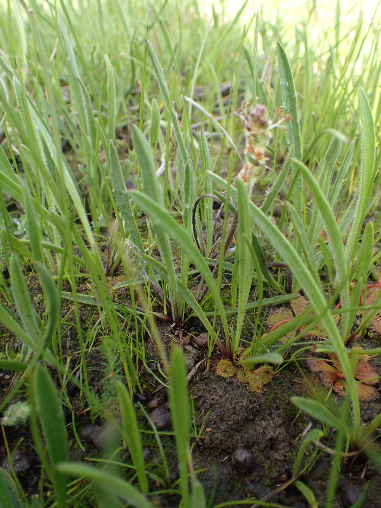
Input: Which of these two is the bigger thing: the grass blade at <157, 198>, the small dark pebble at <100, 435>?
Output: The grass blade
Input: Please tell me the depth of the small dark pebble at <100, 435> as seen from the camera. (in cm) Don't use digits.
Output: Thirteen centimetres
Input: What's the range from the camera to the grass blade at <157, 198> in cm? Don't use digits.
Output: Thirteen centimetres
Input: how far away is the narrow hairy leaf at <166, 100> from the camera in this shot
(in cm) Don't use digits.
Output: Sixteen centimetres
